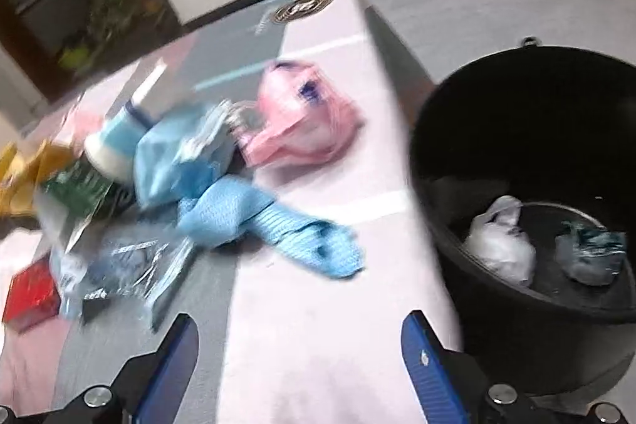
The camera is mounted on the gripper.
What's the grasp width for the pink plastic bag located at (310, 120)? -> Approx. 6.6 cm
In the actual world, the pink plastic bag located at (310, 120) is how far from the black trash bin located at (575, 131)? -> Approx. 23.2 cm
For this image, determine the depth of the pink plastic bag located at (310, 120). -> Approx. 22.6 cm
